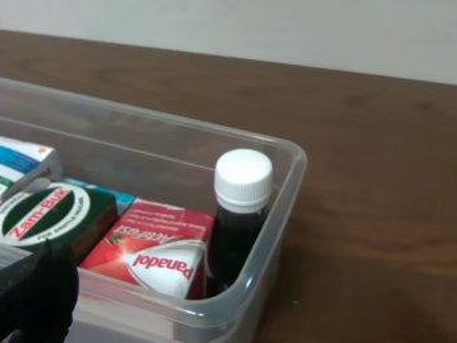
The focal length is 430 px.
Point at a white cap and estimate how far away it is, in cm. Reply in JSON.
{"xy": [243, 165], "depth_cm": 21.6}
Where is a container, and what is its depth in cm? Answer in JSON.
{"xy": [138, 151], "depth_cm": 30.9}
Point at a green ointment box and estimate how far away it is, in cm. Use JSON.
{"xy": [68, 213], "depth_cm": 26.1}
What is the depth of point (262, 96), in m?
0.524
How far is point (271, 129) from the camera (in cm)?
46.1
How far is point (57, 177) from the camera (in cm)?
30.4
